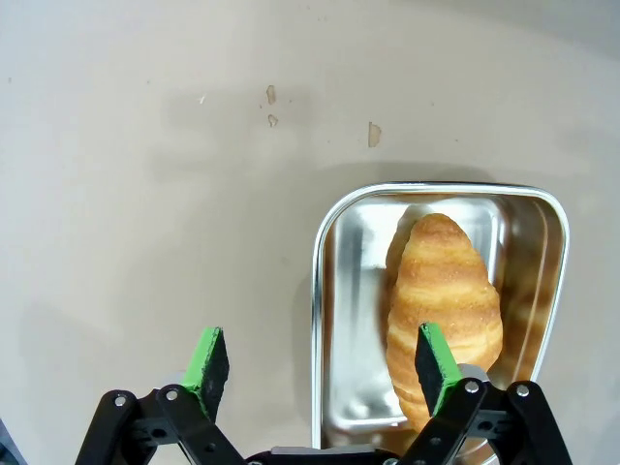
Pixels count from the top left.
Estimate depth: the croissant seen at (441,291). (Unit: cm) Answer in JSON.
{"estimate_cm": 15.9}

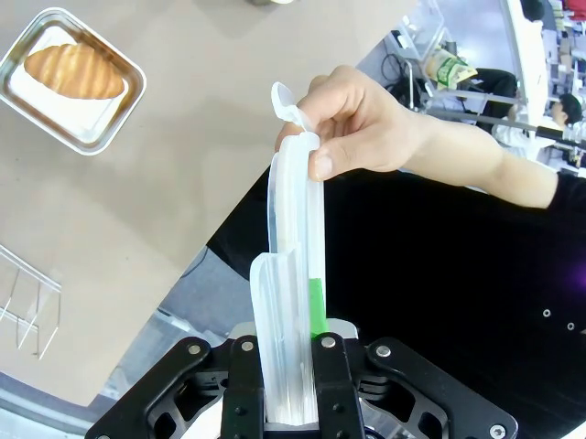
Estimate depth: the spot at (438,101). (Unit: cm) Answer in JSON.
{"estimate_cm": 220.9}

